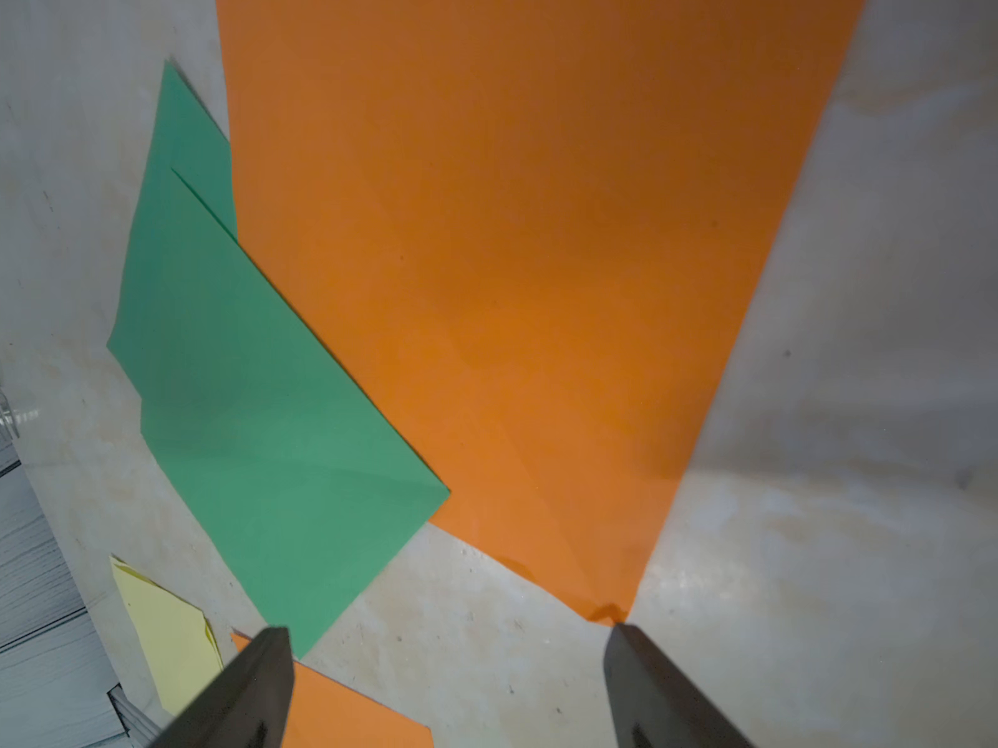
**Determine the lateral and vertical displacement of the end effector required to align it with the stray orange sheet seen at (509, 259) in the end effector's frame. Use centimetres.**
1.6 cm right, 6.5 cm up.

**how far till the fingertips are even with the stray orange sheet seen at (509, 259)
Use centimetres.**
6.6 cm.

